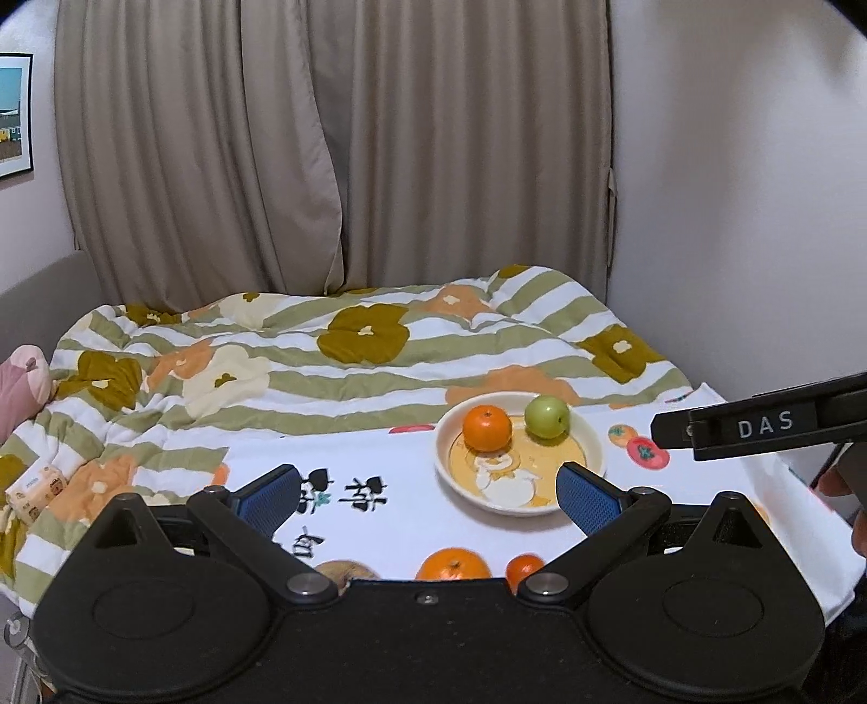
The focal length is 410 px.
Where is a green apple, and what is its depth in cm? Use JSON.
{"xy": [546, 416], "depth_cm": 46.0}
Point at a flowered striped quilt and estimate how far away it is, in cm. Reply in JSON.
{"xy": [353, 352], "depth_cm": 104.2}
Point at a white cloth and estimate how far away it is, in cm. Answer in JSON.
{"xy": [380, 520], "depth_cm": 39.6}
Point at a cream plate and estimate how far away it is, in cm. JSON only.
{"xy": [588, 442], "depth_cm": 45.1}
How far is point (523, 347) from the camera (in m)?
0.979
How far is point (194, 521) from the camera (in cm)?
8.2
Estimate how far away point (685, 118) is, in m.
0.832
